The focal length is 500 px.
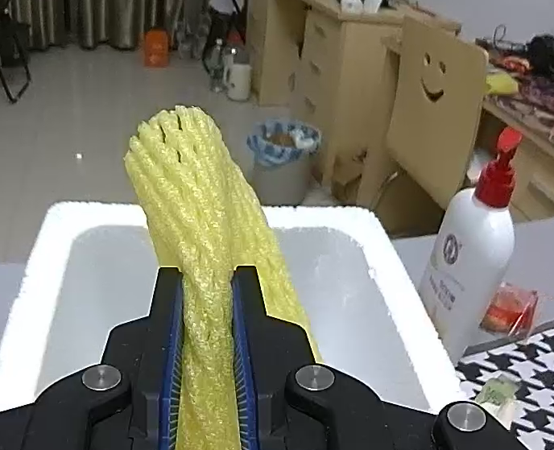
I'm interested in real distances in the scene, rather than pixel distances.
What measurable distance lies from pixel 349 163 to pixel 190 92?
1248 mm

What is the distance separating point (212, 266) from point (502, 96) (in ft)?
3.671

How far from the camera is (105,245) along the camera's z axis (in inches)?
9.33

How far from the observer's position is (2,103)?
2422 millimetres

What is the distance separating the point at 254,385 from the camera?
0.084 m

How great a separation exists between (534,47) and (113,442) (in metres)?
1.534

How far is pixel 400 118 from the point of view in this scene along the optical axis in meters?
1.381

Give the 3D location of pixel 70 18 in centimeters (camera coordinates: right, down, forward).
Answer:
(-156.4, -156.0, 331.7)

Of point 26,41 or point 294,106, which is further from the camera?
point 26,41

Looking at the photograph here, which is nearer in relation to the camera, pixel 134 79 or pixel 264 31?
pixel 264 31

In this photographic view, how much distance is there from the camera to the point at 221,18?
9.511ft

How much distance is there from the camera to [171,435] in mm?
76

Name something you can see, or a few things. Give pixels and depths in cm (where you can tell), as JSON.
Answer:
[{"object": "open white foam box", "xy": [395, 302], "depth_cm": 21.8}, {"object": "yellow foam net sleeve", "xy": [202, 205]}]

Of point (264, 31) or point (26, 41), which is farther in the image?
point (26, 41)

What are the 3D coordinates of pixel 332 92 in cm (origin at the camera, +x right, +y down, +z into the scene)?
(22.2, -51.1, 188.2)

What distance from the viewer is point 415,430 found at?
0.078 meters

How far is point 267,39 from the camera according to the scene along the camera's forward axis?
2.522 m

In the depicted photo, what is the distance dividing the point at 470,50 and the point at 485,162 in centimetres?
27.2
